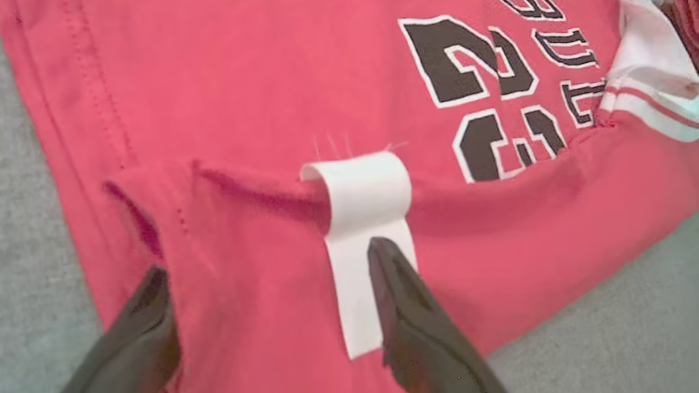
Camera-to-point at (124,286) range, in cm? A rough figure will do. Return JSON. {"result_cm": 10}
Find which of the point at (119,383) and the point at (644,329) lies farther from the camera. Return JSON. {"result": "point at (644,329)"}
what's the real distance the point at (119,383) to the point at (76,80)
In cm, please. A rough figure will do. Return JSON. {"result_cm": 9}
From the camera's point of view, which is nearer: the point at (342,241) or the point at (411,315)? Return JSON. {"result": "point at (411,315)"}
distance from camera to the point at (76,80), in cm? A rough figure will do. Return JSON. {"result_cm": 11}
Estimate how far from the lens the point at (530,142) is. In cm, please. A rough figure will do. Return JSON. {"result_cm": 22}
